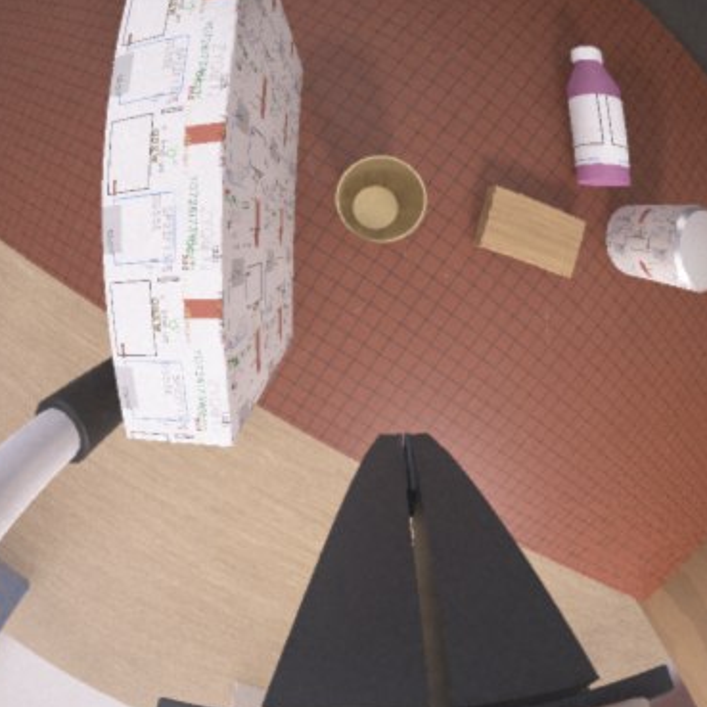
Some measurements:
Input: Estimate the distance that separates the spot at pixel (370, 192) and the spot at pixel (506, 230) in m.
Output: 0.122 m
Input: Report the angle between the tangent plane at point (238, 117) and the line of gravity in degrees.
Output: 0 deg
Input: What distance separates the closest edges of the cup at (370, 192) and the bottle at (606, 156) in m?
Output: 0.164 m
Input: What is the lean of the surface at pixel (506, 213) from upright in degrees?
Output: 90 deg
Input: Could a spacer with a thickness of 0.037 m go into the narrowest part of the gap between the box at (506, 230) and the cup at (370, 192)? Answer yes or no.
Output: Yes
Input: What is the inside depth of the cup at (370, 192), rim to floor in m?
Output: 0.080 m
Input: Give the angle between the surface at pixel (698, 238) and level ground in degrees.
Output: 0 deg
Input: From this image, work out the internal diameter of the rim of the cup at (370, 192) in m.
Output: 0.058 m
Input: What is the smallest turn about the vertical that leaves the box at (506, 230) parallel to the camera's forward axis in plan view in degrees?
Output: 78 deg
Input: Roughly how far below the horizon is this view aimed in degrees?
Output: 73 deg
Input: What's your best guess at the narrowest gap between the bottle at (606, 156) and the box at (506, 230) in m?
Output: 0.035 m
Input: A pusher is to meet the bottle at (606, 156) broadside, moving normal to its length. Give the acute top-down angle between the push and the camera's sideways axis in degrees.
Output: 6 deg
